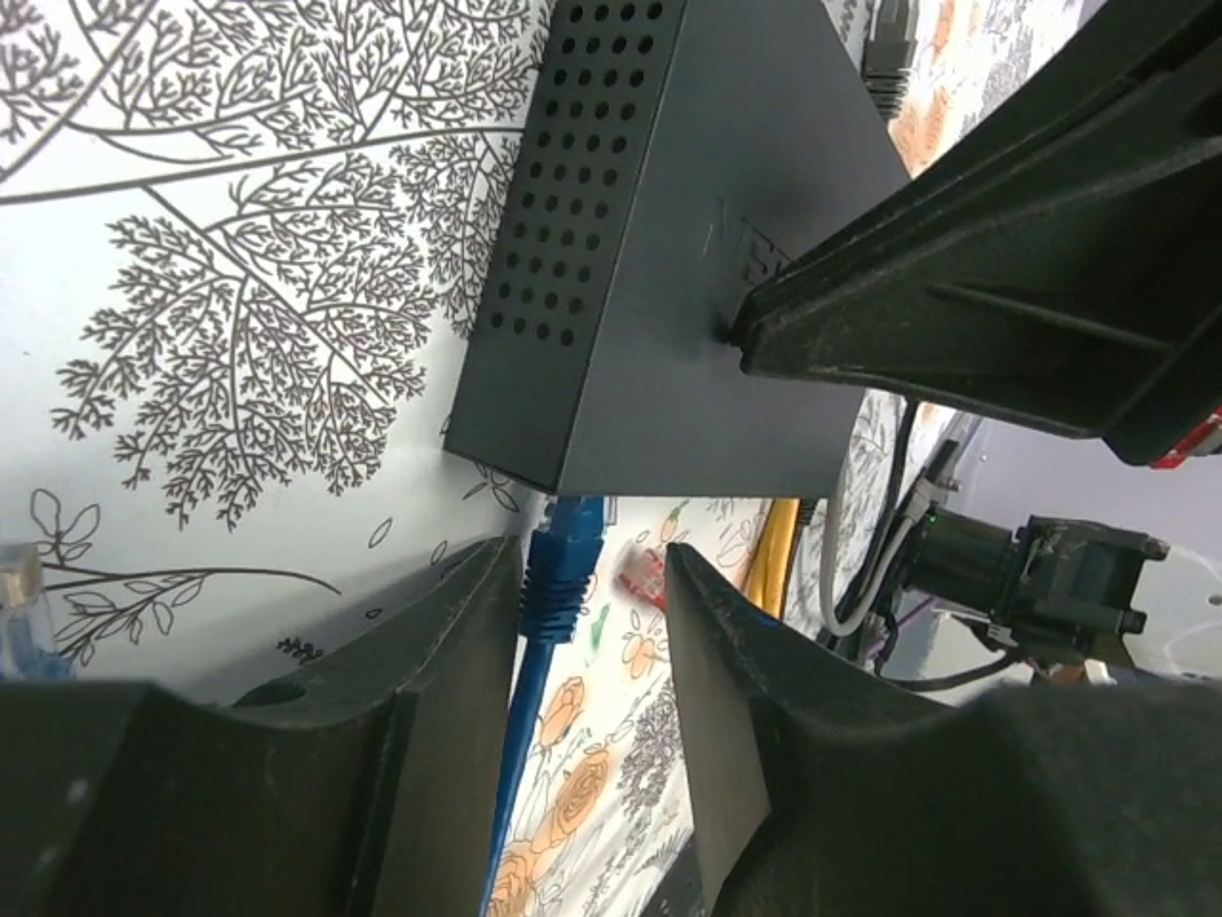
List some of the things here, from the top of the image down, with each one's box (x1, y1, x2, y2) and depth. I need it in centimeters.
red plastic object: [1153, 407, 1222, 470], 14.4 cm
yellow cable: [745, 499, 800, 619], 27.6 cm

